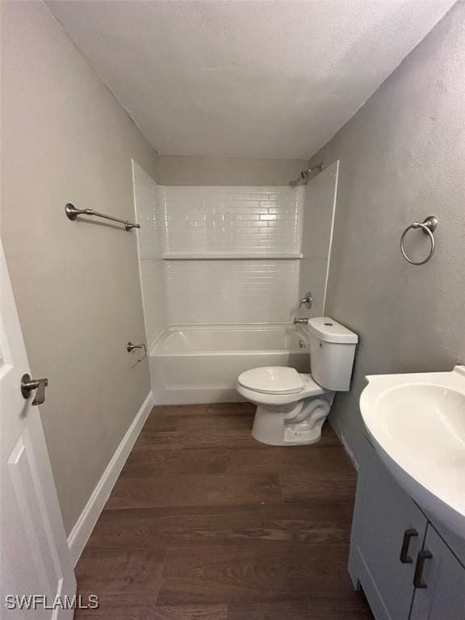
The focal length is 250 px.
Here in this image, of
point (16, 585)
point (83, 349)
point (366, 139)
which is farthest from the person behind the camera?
point (366, 139)

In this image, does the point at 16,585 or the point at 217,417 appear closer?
the point at 16,585

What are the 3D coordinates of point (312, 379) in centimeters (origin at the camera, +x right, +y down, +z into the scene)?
(56, 49, 177)

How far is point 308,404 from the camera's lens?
5.82 ft

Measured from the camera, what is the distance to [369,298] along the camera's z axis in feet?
4.61

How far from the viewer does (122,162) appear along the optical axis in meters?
1.62

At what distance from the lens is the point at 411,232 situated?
1094mm

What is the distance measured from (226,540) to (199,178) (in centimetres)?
276

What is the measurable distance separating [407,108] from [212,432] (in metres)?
2.14

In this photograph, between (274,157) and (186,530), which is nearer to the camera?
(186,530)

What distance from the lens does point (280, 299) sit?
9.35ft

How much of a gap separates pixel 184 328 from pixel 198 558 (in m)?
1.97

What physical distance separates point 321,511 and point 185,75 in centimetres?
231

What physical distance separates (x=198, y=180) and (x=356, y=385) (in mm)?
2302

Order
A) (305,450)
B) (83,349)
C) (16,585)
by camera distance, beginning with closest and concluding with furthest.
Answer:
(16,585)
(83,349)
(305,450)

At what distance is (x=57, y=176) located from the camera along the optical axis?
1.00m

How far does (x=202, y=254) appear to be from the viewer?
2.68 meters

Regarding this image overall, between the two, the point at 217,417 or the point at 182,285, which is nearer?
the point at 217,417

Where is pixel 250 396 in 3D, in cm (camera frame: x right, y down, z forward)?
(12, 57, 167)

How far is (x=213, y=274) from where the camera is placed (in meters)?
2.76

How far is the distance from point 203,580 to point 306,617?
1.33 ft

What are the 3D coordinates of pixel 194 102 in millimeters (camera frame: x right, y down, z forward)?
(-224, -1236, 1504)

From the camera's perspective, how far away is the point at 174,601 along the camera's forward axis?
0.96 metres
